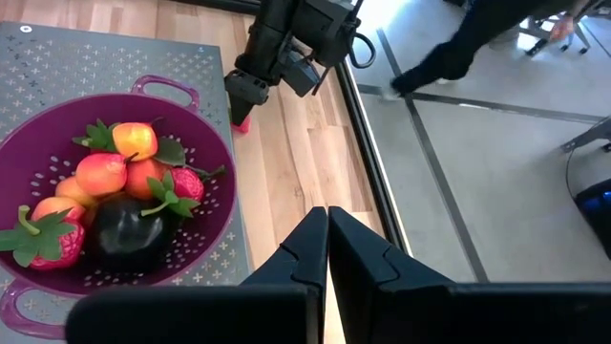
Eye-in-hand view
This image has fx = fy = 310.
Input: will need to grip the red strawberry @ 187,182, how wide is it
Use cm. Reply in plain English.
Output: I'd put it at 1.8 cm.
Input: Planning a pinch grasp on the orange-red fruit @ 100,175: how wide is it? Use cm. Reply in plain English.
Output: It's about 3.3 cm across.
